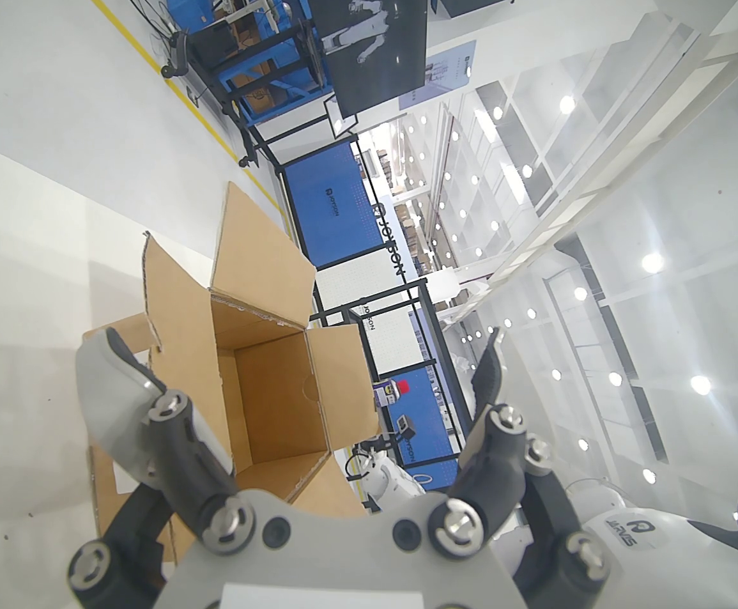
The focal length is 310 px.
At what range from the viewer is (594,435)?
5.006m

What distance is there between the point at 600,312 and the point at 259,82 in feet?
17.683

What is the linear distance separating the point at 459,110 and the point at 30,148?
565.2 cm

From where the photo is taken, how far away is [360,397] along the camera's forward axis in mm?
558

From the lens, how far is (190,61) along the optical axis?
2.042 m

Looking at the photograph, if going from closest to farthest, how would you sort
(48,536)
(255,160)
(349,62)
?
(48,536) → (349,62) → (255,160)

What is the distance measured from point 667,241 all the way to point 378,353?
3.825m

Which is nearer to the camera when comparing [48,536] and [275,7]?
[48,536]

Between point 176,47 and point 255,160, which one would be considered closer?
point 176,47

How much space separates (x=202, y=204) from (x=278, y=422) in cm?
186.3

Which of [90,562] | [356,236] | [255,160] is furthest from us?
[356,236]

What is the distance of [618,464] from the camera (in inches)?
187.62

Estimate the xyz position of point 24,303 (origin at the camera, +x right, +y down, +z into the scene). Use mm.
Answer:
(-330, -2, 248)

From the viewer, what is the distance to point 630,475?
461.7 centimetres

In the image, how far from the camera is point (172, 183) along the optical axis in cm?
162.8

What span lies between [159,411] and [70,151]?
1557 mm

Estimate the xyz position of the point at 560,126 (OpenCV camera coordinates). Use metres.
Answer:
(2.690, -2.500, 4.458)

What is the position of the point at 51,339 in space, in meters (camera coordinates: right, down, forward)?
(-0.317, 0.034, 0.264)

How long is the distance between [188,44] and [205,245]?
1.560 meters

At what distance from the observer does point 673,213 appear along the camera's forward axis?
3725 mm

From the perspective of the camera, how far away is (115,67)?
1.385m

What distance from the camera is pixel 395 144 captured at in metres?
5.445

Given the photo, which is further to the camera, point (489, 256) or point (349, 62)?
point (489, 256)
